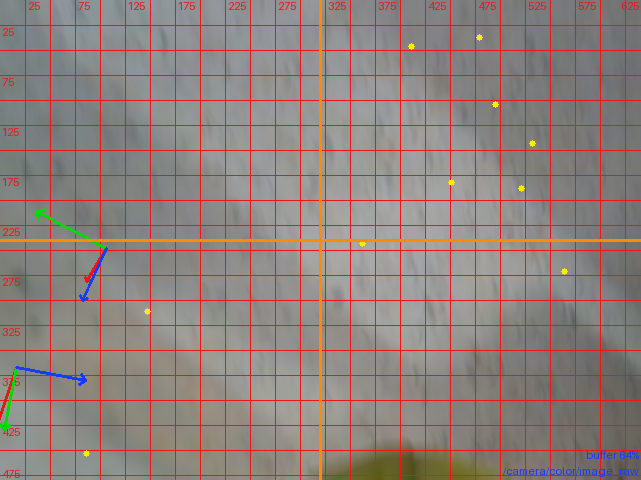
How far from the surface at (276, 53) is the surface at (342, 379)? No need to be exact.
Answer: 10 cm.
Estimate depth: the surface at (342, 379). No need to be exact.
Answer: 19 cm.
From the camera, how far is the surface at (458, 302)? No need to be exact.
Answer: 20 cm.
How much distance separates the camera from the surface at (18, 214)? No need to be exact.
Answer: 18 cm.
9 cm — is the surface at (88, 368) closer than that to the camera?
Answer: No.
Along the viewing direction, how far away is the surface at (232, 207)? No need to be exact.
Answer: 19 cm.
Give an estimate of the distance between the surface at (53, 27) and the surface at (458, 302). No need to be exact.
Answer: 14 cm.
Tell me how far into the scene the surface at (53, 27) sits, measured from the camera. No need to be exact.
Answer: 19 cm.
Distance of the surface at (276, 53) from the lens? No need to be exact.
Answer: 21 cm.
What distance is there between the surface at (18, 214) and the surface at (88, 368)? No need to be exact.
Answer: 4 cm.
